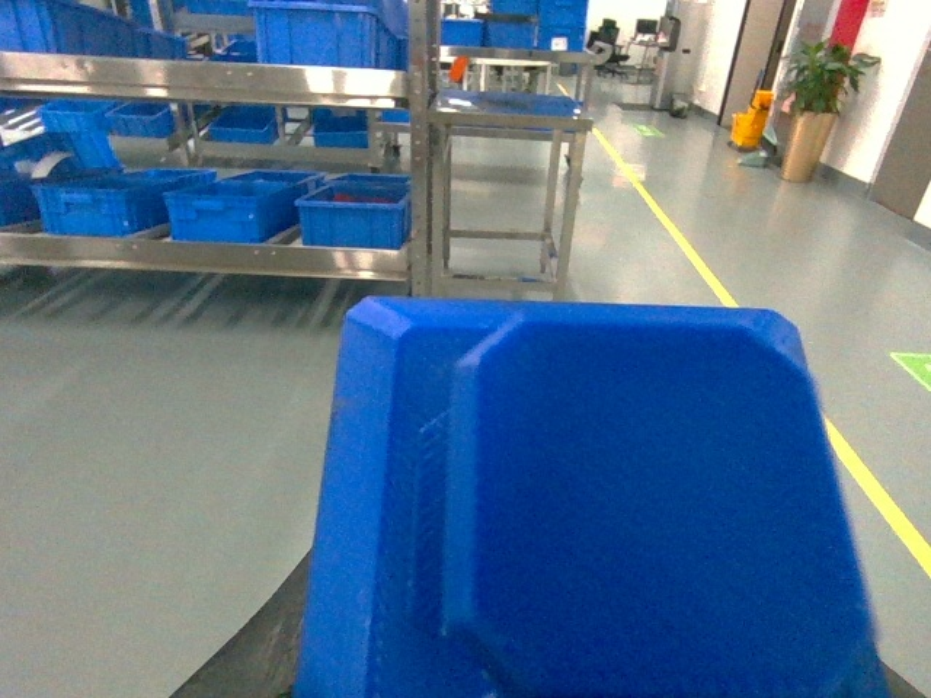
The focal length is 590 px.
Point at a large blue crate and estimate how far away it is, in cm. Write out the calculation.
Position in the image: (346, 214)
Endpoints: (300, 214), (409, 214)
Apparent size = 409 - 300 = 109 px
Physical size ≈ 35.8 cm
Depth = focal length · physical size / apparent size = 590 · 35.8 / 109 = 193.8 cm
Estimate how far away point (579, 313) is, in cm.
6.1
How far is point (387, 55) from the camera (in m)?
1.871
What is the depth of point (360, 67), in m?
1.672
